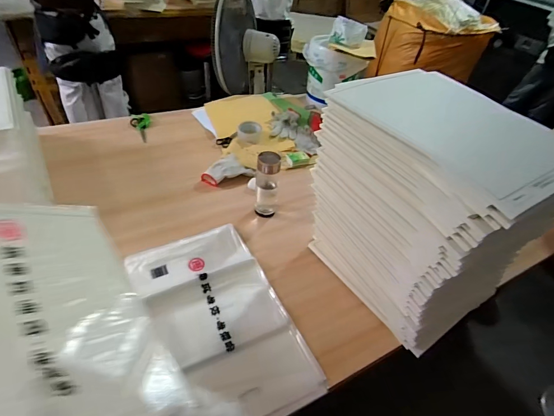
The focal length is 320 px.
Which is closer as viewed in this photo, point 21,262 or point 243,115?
point 21,262

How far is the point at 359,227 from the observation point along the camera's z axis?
0.675 meters

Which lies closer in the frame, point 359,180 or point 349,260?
point 359,180

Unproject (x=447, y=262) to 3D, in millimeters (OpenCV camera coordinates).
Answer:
(258, 83, 478)

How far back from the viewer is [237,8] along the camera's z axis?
4.712 feet

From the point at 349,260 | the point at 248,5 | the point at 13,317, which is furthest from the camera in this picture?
the point at 248,5

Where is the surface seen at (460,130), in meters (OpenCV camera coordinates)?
(0.358, -0.149, 0.638)

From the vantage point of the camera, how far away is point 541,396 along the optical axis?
1231 mm

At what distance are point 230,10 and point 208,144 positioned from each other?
0.635 m

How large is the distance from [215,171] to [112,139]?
0.410 metres

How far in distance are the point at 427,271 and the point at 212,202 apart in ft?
2.199

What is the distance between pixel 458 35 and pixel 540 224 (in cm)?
176.9

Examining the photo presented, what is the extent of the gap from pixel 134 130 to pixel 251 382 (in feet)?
3.258

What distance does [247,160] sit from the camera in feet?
3.845

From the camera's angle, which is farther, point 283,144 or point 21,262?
point 283,144

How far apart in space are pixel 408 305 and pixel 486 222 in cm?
25.3

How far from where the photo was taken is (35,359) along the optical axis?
12.77 inches

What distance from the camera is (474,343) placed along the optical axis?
1.372 meters

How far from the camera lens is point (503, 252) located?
0.626m

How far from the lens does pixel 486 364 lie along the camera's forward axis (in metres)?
1.321

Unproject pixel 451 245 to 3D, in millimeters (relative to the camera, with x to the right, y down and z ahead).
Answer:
(254, 56, 464)

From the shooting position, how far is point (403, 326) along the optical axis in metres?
0.637

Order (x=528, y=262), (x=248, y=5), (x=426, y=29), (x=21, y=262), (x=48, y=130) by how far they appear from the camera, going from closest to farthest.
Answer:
(x=21, y=262) → (x=528, y=262) → (x=48, y=130) → (x=248, y=5) → (x=426, y=29)
